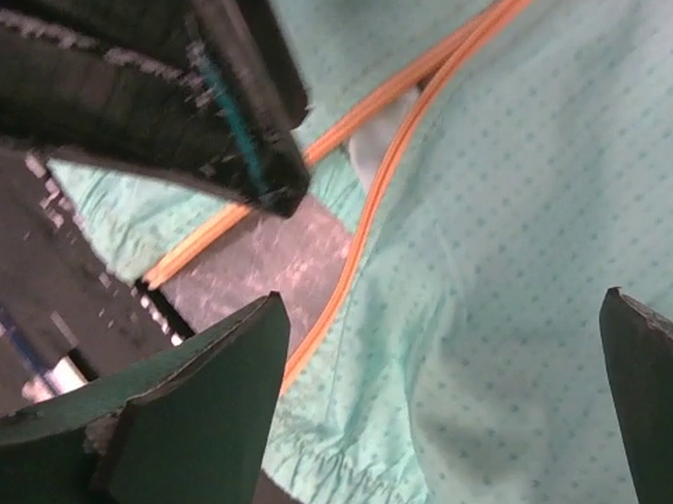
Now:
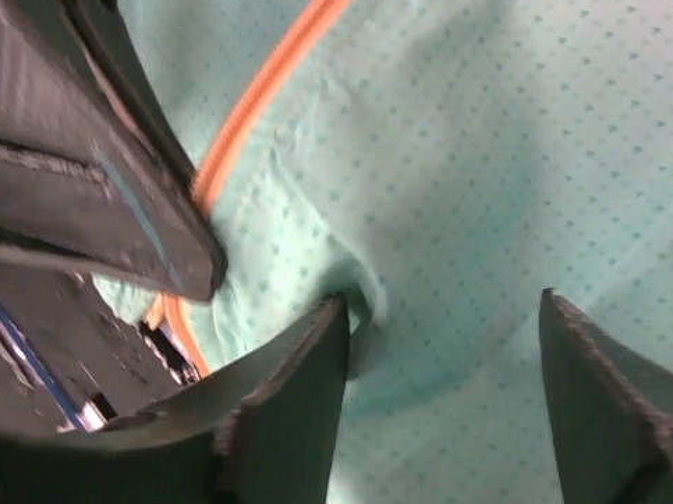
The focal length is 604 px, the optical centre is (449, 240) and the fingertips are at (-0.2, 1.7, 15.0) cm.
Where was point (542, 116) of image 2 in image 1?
[664, 135]
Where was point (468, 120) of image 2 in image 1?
[578, 132]
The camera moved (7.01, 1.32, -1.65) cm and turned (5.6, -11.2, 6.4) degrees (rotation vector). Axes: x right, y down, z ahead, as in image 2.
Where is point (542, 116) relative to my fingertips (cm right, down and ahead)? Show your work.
Match in image 1: (664, 135)
Lens distortion: small
With the camera's turn undone = (664, 135) rotated by (-5.6, 11.2, -6.4) degrees = (793, 156)
Shift in x = 793 − 542 = 251 px
Pixels from centre = 793 − 449 = 344 px
Depth = (focal length × move right − pixels from centre × move ahead) / shift = (604 × 7.01 − 344 × (-1.65)) / 251 = (4234.04 − (-567.6)) / 251 = 4801.64 / 251 = 19.1 cm
Right of the camera = (x − centre x) × depth / focal length = (542 − 449) × 19.1 / 604 = 2.9 cm
Down from the camera = (y − centre y) × depth / focal length = (116 − 240) × 19.1 / 604 = -3.9 cm
From the fingertips = (right, down, depth) − fingertips = (2.9, -3.9, 19.1) − (-0.2, 1.7, 15.0) = (3.1, -5.6, 4.1) cm
Would the fingertips close on that exact spot? no
